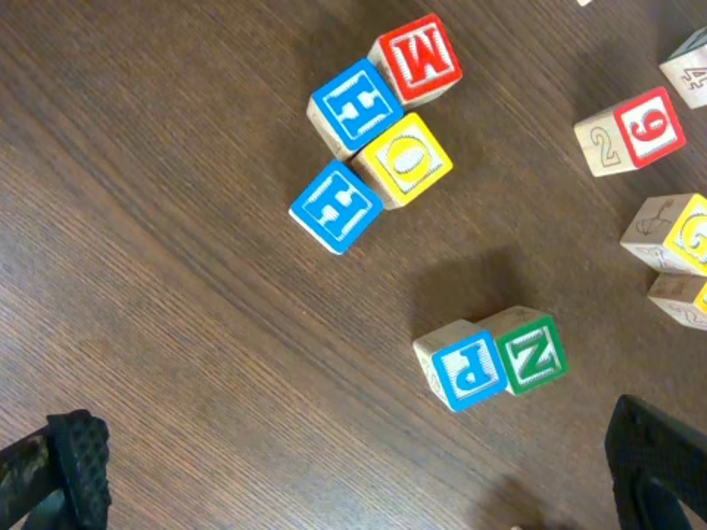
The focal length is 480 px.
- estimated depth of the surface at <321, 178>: 20.3 cm
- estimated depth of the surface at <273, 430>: 23.6 cm
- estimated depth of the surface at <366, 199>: 20.7 cm
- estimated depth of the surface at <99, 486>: 8.6 cm
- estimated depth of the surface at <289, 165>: 23.1 cm
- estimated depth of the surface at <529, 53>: 24.7 cm
